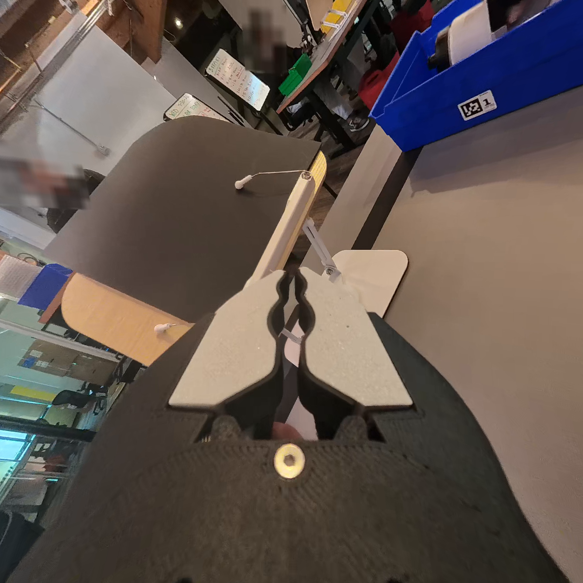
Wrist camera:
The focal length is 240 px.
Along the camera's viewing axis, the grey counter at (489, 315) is 24.2 cm out.
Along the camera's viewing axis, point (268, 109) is 443.3 cm out.
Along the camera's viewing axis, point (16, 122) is 298.3 cm out.
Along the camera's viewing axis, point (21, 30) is 254.4 cm out.
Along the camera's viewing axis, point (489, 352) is 22.7 cm out.
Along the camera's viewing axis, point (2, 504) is 362.7 cm out.
